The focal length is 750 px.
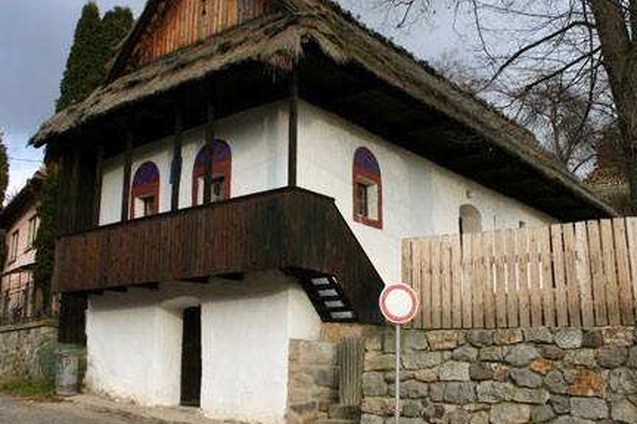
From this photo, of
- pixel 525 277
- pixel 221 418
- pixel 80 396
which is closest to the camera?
pixel 525 277

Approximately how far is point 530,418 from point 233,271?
482 centimetres

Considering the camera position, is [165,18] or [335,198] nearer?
[335,198]

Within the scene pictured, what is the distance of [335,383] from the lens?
11.6 meters

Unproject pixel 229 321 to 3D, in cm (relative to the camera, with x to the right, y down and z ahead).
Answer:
(-144, 177, 1213)

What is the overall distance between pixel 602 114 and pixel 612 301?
11.5 ft

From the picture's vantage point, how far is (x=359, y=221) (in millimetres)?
13259

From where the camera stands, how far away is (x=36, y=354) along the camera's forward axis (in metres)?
17.0

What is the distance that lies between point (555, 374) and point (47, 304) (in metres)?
16.0

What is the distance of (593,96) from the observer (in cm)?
993

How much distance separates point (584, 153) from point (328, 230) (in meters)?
16.7

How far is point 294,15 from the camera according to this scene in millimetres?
11503

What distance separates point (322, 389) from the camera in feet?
37.2

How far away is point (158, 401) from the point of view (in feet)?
43.4

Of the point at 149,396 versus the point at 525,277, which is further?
the point at 149,396

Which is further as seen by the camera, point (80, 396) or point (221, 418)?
point (80, 396)

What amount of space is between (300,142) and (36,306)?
39.7 ft

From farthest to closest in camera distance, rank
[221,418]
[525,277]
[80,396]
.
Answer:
[80,396]
[221,418]
[525,277]

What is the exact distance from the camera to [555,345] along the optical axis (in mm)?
8014

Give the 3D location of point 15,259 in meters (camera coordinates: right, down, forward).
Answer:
(-12.22, 1.93, 30.52)

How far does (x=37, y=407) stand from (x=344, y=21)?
9445 millimetres

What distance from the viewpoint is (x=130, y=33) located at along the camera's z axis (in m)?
15.9

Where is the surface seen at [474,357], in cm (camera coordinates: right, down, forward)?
(179, 167, 859)
